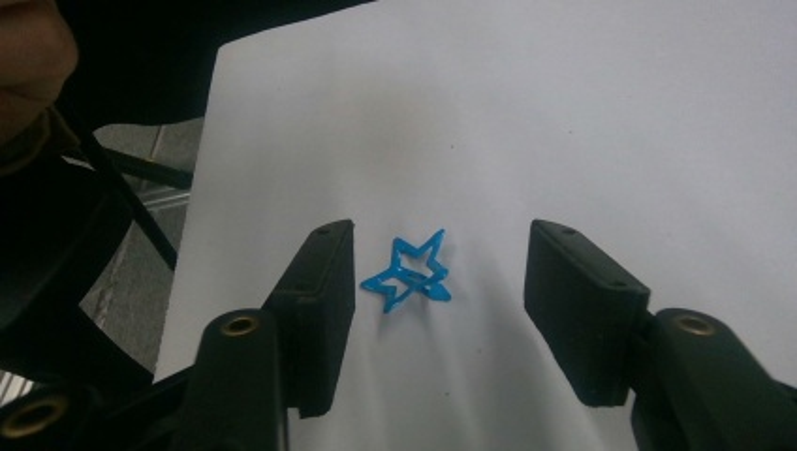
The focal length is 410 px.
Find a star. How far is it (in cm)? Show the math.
Position in the image: (423, 284)
Edge pixels: (370, 279), (442, 266)
Size in pixels = √((442 - 370)² + (279 - 266)²) = 73 px
True size ≈ 2.3 cm
Distance = focal length · true size / size in pixels = 410 · 2.3 / 73 = 12.9 cm
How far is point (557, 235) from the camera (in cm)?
8.1
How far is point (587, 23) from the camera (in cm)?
20.0
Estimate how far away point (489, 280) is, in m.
0.124
